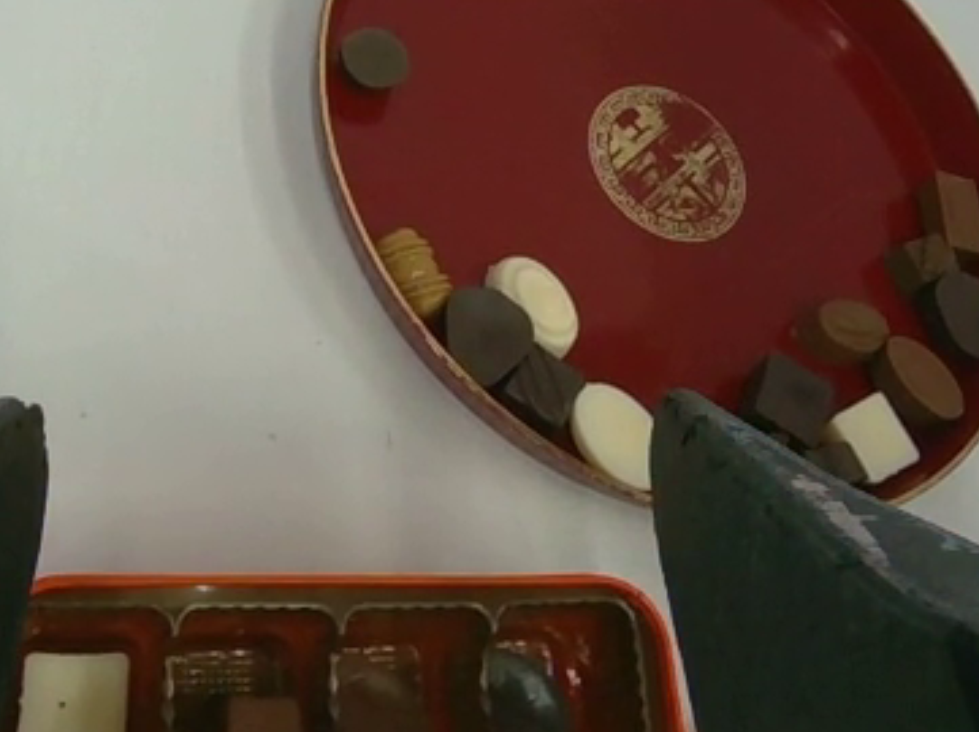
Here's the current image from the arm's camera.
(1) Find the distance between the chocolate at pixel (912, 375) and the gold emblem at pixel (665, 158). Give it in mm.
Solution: 122 mm
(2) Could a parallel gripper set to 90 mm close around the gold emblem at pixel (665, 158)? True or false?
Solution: true
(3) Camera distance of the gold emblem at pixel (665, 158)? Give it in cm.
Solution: 46.2 cm
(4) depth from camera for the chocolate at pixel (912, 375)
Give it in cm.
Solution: 43.3 cm
